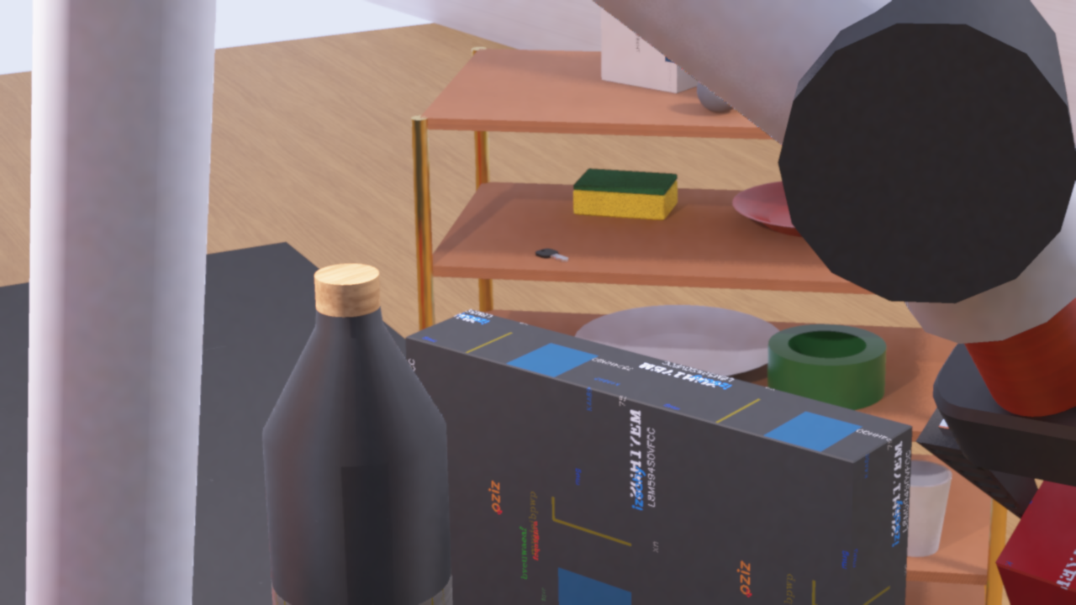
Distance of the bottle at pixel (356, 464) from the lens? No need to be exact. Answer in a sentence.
The bottle at pixel (356, 464) lies at roughly 103cm from the camera.
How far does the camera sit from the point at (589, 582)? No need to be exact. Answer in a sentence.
Relative to the camera, the point at (589, 582) sits at a depth of 126cm.
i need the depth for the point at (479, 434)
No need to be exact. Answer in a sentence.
Looking through the camera, the point at (479, 434) is about 129cm away.
